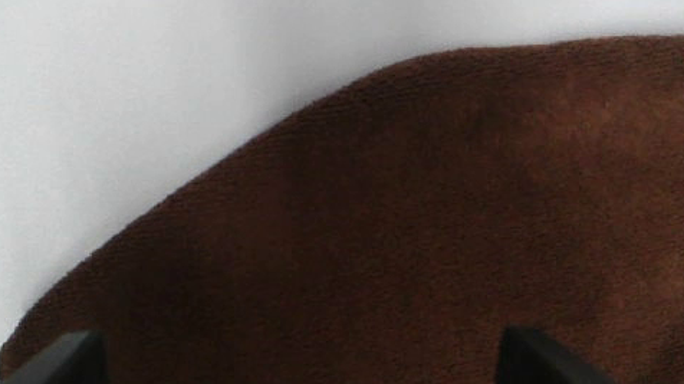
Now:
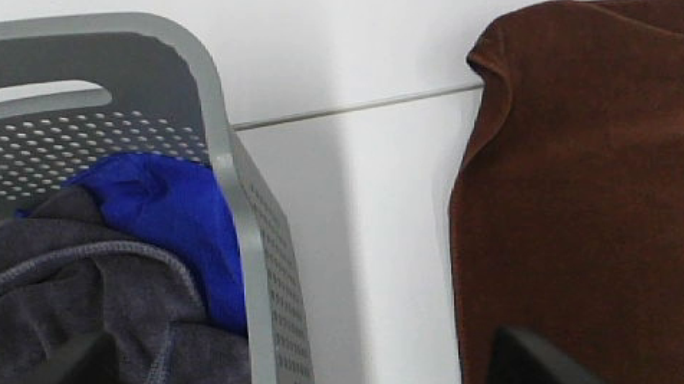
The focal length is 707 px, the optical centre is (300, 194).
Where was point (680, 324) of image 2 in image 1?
[517, 223]
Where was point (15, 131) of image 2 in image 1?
out of view
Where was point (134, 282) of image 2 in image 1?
out of view
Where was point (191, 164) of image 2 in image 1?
out of view
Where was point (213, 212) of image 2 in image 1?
out of view
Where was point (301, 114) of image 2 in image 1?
out of view
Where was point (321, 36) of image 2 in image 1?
out of view
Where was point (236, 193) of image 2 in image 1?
out of view
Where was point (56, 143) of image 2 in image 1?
out of view
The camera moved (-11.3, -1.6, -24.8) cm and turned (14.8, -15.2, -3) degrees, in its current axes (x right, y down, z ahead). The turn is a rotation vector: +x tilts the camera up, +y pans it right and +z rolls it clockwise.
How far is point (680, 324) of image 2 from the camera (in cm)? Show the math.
Match in image 1: (517, 223)
Lens distortion: small
Corrected for the turn = (517, 223) rotated by (-14.8, 15.2, 3) degrees = (758, 450)
Shift in y = 450 - 324 = 126 px
Pixels from centre = 450 - 194 = 256 px
Depth = (focal length * move down - pixels from centre * move ahead) / shift = (707 * (-1.6) - 256 * (-24.8)) / 126 = (-1131.2 - (-6348.8)) / 126 = 5217.6 / 126 = 41.4 cm
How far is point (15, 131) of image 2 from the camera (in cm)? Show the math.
Match in image 1: out of view, so can't triangulate
Estimated depth: about 39.4 cm
